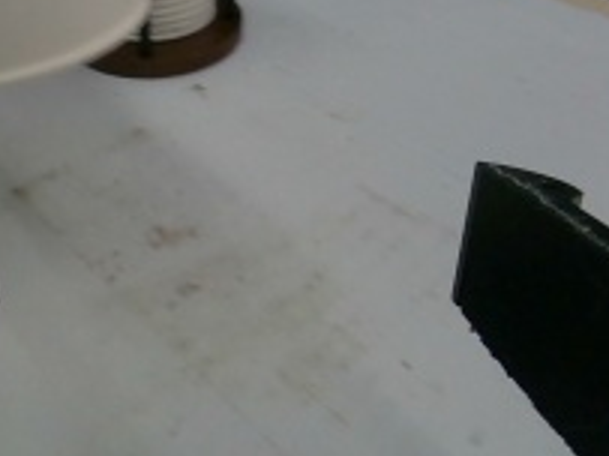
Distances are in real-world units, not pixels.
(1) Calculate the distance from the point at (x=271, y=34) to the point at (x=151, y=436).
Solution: 27.5 cm
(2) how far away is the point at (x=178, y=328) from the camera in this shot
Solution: 23.4 cm
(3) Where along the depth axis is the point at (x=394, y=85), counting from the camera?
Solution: 37.0 cm
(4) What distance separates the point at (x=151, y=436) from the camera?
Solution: 20.2 cm
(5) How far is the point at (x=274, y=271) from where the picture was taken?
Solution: 26.0 cm
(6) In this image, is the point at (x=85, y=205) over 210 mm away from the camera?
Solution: yes
